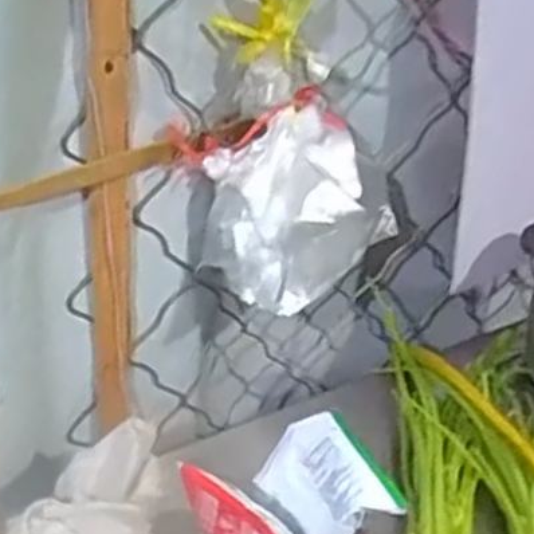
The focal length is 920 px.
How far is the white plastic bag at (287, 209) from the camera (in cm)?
95.0
